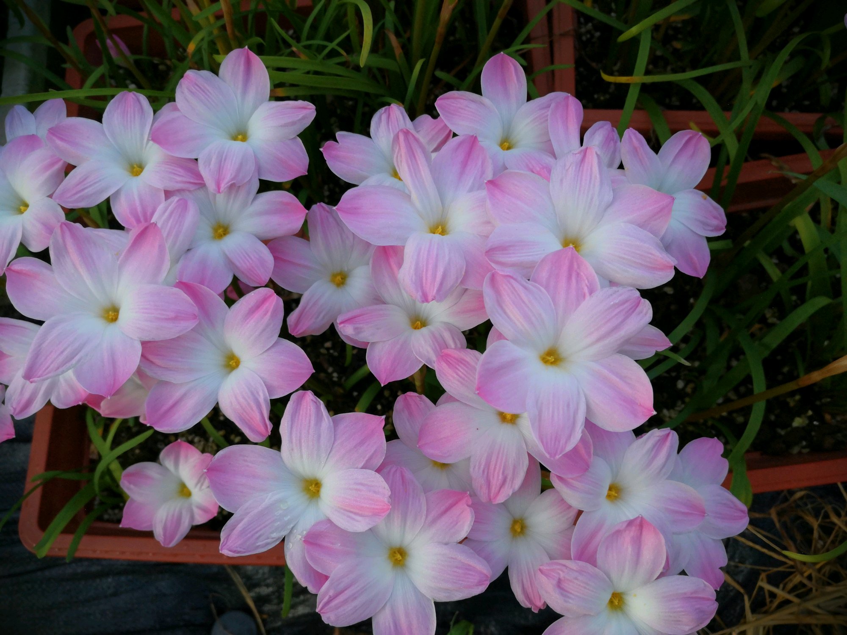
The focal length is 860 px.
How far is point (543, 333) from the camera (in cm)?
30.8
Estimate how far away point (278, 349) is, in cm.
32.6
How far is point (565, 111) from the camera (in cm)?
34.4
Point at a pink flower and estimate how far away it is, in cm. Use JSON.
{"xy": [565, 351], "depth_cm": 31.5}
